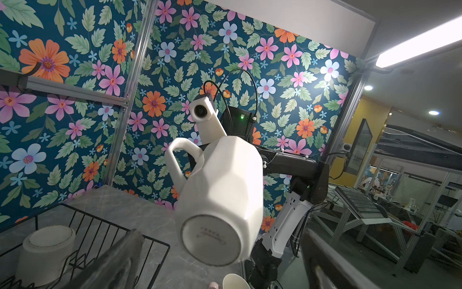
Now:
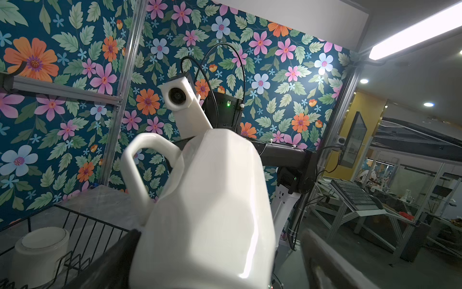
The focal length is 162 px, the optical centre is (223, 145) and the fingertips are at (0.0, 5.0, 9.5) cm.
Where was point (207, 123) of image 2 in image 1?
[222, 132]
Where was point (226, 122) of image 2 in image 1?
[240, 132]
